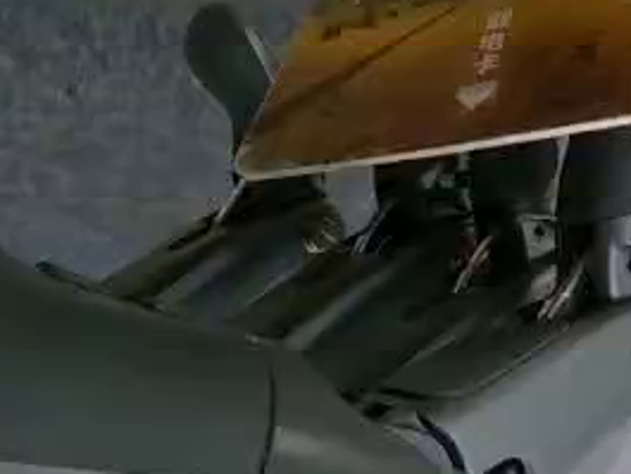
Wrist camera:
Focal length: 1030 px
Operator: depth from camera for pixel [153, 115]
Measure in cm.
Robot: 130.8
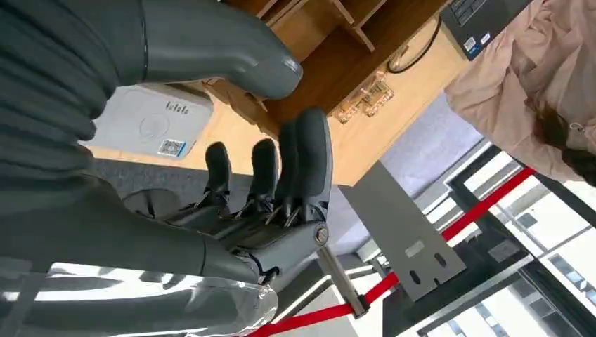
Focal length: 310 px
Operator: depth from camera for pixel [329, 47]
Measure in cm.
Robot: 25.1
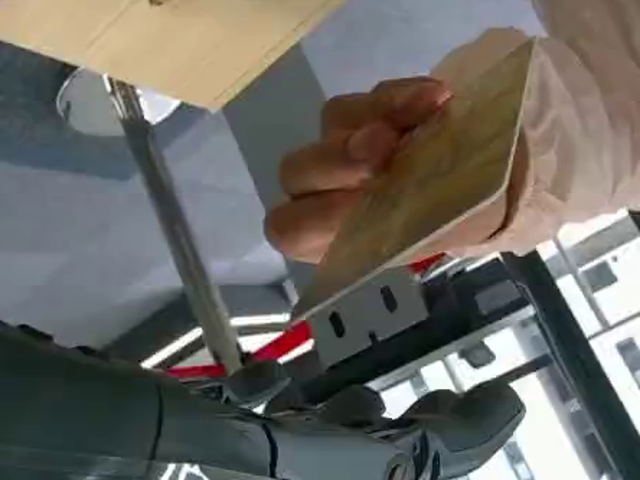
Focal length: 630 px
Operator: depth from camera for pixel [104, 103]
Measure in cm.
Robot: 169.8
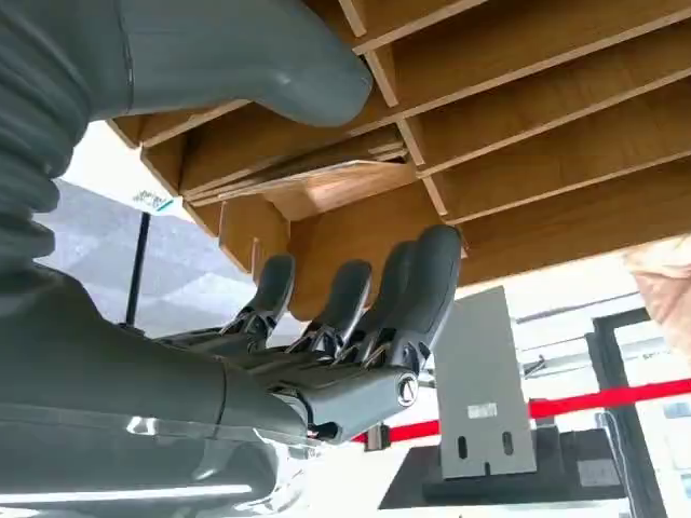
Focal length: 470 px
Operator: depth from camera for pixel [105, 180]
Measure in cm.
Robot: 30.5
